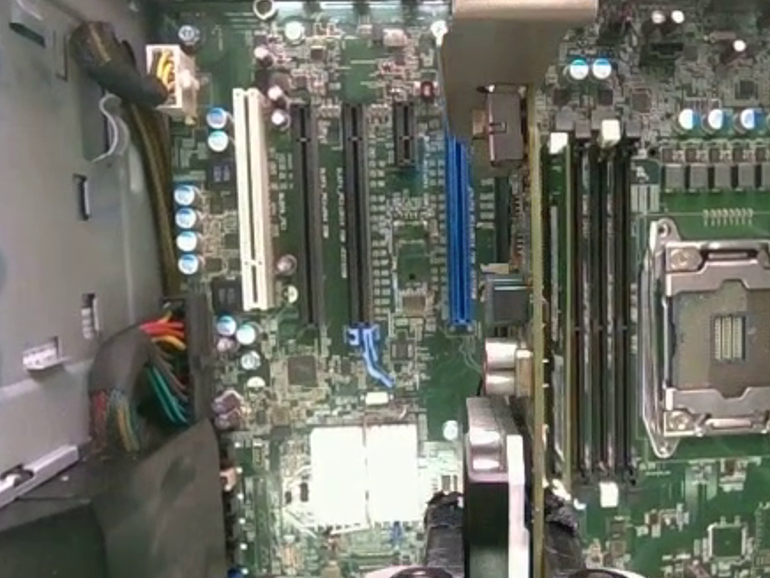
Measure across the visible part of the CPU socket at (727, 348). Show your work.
True size ≈ 8.4 cm
Opposite edges: (726, 242), (728, 436)
Size in pixels = sqrt((728 - 726)^2 + (436 - 242)^2) = 194 px
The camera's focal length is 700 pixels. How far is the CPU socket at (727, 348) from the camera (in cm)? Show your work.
Distance from the camera = focal length * true size / size in pixels = 700 * 8.4 / 194 = 30.3 cm
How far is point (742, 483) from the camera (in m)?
0.308
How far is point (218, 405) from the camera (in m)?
0.279
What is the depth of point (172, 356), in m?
0.261
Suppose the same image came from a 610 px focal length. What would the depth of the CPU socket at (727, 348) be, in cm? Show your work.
Distance from the camera = focal length * true size / size in pixels = 610 * 8.4 / 194 = 26.4 cm
